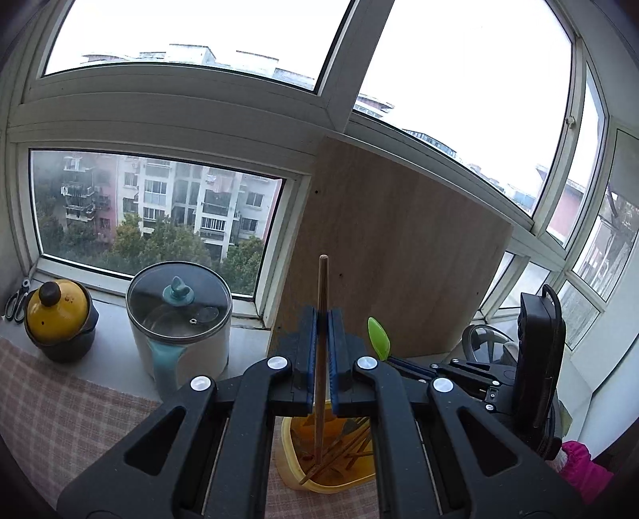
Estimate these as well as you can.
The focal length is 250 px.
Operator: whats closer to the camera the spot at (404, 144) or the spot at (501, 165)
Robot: spot at (404, 144)
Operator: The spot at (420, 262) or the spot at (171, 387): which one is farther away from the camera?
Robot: spot at (420, 262)
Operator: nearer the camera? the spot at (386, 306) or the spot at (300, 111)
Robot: spot at (300, 111)
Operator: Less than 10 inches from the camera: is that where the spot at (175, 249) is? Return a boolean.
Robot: False
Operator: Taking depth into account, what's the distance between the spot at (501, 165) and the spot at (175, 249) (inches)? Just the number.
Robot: 34.1
